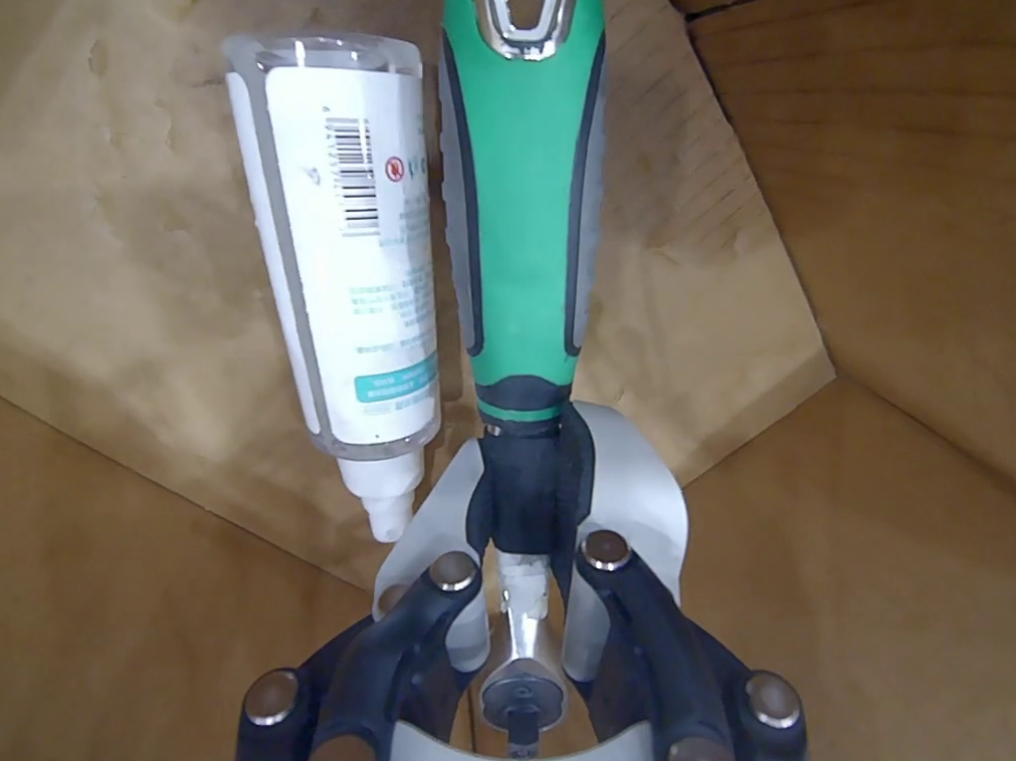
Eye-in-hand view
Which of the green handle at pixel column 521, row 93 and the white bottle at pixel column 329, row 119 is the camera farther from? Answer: The white bottle.
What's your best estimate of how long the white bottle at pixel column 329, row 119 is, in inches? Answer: ~4.5in.
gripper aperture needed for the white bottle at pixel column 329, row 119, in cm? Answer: ~3.8cm.
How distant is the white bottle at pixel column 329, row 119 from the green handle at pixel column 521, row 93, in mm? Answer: ~46mm.
